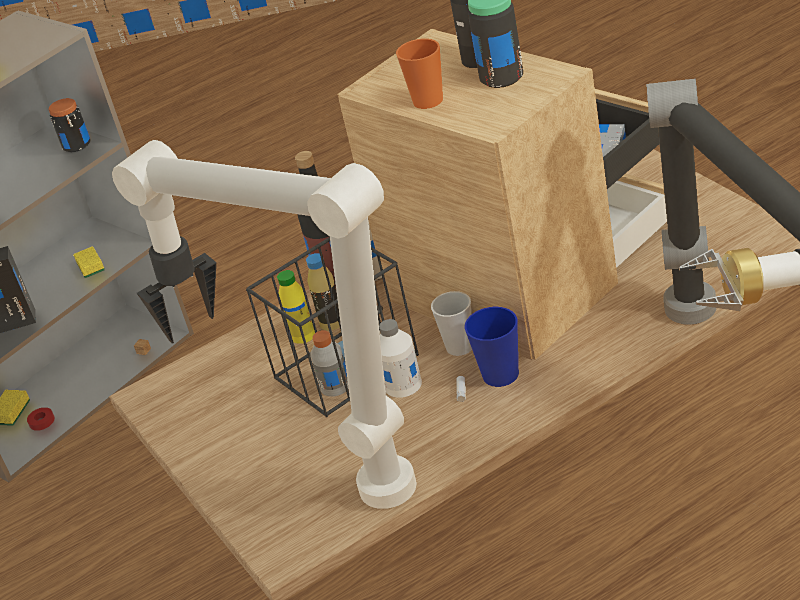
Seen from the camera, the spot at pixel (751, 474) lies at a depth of 10.7 feet.
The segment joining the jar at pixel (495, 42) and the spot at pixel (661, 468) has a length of 4.6 feet.
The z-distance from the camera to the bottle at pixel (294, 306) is 8.4 feet.
